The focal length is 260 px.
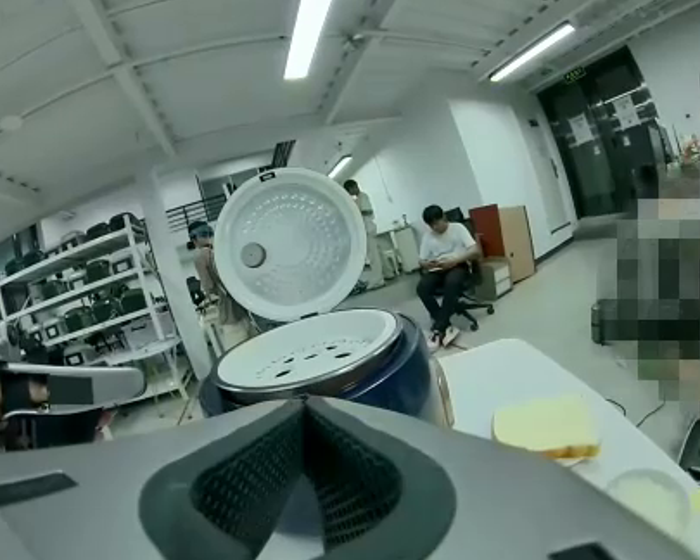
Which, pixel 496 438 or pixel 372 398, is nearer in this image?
pixel 372 398

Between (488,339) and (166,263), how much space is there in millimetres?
3331

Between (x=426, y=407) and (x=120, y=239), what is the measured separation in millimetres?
3054

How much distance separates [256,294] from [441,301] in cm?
204.5

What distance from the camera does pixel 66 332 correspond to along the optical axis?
6.034ft

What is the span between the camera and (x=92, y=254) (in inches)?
80.99

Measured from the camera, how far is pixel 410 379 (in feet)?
0.759

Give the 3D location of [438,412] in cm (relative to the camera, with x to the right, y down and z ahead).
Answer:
(9.5, 13.8, 26.0)

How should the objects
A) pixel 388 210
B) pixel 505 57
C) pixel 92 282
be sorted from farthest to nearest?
pixel 388 210, pixel 505 57, pixel 92 282

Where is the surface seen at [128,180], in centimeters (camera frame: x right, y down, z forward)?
(-266.6, -121.7, 237.8)

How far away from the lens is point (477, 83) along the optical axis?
2954mm

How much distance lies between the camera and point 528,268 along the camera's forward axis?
302.6cm

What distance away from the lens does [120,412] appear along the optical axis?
193.5 centimetres

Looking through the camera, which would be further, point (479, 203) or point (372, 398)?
point (479, 203)

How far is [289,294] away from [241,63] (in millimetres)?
2481

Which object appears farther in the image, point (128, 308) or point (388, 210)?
point (388, 210)

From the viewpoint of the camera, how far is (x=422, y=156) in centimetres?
345.8

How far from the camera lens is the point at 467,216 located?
126.31 inches

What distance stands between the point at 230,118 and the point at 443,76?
2.694 m

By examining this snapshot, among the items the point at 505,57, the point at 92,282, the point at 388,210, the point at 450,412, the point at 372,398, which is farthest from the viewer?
the point at 388,210

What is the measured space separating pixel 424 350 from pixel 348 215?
264 mm

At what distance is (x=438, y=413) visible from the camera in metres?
0.261

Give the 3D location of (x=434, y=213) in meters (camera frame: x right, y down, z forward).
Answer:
(0.755, -0.577, 2.258)
